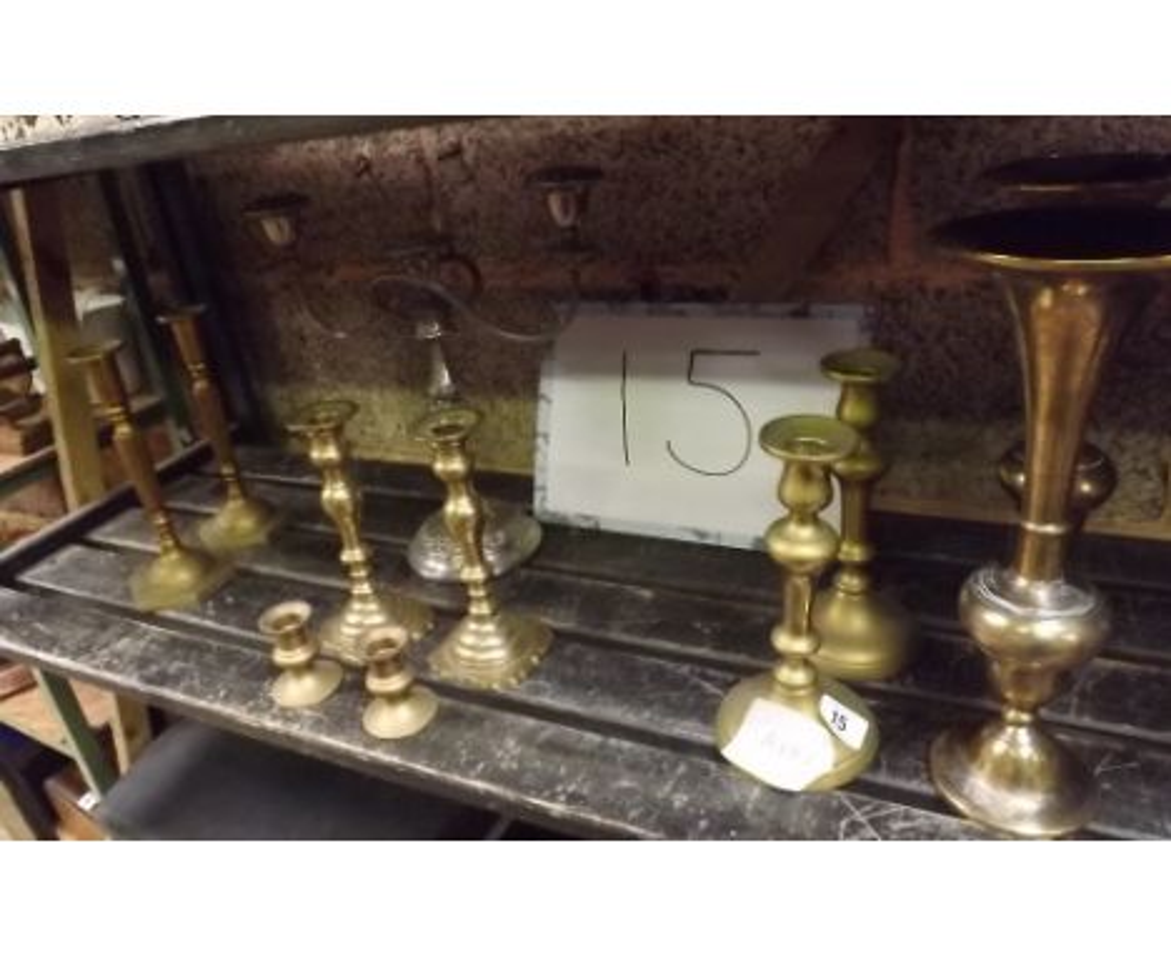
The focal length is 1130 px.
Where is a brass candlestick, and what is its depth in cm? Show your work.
Location: (796, 696)
Opposite edges: (796, 787), (806, 416)
Size in the image = sqrt((806 - 796)^2 + (787 - 416)^2) = 371 px
True size ≈ 24.7 cm
Depth = focal length * true size / size in the image = 1130 * 24.7 / 371 = 75.2 cm
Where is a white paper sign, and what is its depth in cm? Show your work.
Location: (679, 414)
Opposite edges: (536, 481), (861, 329)
Size in the image = sqrt((861 - 536)^2 + (481 - 329)^2) = 359 px
True size ≈ 32.2 cm
Depth = focal length * true size / size in the image = 1130 * 32.2 / 359 = 101.4 cm
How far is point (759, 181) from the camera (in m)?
0.964
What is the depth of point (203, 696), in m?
0.905
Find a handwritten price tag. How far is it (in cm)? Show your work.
Location: (779, 747)
Opposite edges: (736, 734), (831, 767)
Size in the image = sqrt((831 - 736)^2 + (767 - 734)^2) = 101 px
True size ≈ 6.8 cm
Depth = focal length * true size / size in the image = 1130 * 6.8 / 101 = 76.1 cm
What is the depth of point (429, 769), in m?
0.805
